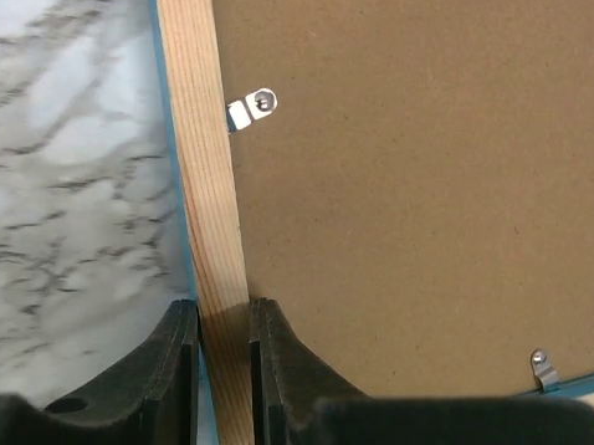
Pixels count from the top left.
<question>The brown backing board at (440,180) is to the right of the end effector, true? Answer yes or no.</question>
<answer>yes</answer>
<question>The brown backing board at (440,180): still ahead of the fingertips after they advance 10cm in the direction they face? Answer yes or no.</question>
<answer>no</answer>
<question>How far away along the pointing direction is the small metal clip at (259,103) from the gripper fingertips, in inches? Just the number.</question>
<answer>2.0</answer>
